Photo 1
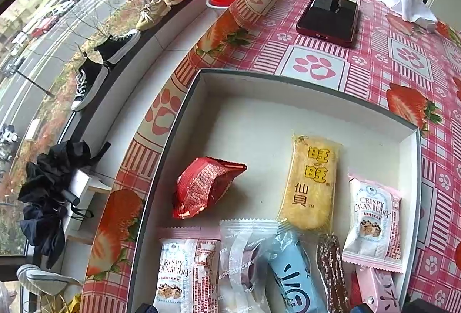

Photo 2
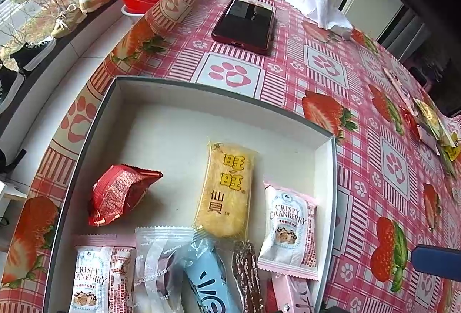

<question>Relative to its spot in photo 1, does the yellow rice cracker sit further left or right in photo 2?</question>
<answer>left</answer>
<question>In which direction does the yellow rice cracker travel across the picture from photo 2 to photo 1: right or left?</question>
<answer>right</answer>
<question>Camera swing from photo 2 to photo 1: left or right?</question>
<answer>left</answer>
